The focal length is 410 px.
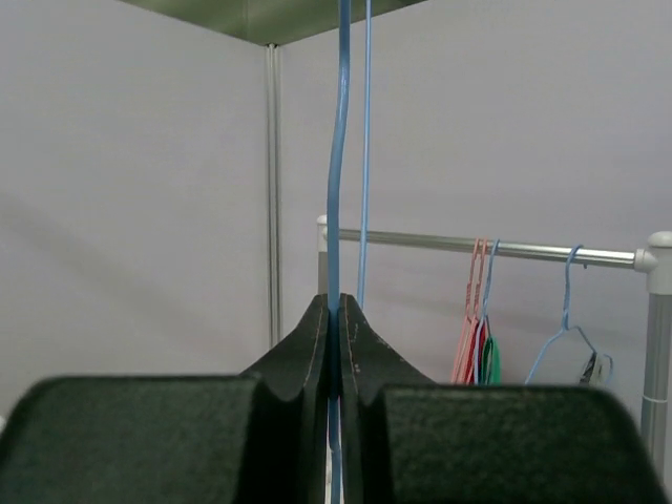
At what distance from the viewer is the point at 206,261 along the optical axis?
0.99 meters

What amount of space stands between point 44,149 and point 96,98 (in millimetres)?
137

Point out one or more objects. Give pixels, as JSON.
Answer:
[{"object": "blue hanger", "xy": [336, 158]}]

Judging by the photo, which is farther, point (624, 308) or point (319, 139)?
point (319, 139)

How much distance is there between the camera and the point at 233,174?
1024 mm

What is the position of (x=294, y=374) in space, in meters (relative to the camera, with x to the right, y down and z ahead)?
(-0.008, 0.023, 0.079)

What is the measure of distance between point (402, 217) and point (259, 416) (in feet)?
2.81

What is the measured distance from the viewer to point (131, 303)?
86.8cm

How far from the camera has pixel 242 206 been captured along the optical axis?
1.05m

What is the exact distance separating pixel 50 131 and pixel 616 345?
102.1 cm

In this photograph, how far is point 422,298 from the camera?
0.85m

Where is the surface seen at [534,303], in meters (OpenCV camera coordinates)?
(0.344, 0.081, 0.710)

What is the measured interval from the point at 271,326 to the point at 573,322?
77.1cm

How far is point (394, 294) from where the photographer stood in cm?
90.1

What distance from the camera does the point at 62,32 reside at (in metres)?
0.72

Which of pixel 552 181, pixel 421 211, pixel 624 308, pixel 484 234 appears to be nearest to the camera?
pixel 624 308

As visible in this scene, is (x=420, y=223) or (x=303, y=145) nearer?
(x=420, y=223)

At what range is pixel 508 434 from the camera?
3.1 cm
